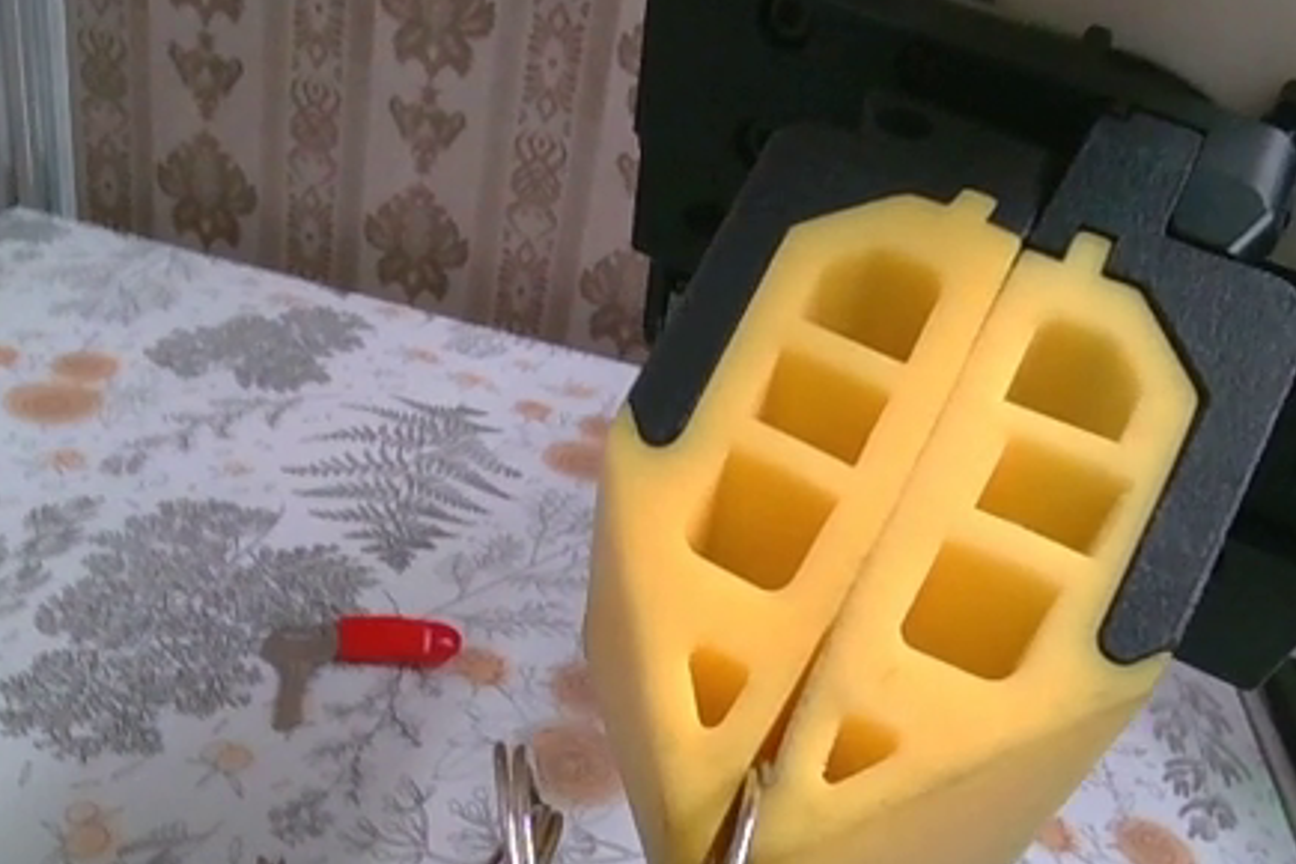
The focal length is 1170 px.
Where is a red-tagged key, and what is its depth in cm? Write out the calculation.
Pixel: (418, 642)
Endpoints: (335, 642), (460, 642)
Span in pixels = 460 - 335 = 125 px
Physical span ~ 4.3 cm
Depth = focal length * physical span / span in pixels = 1170 * 4.3 / 125 = 40.2 cm
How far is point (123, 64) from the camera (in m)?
0.708
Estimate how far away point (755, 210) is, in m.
0.112
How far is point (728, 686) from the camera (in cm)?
9.8
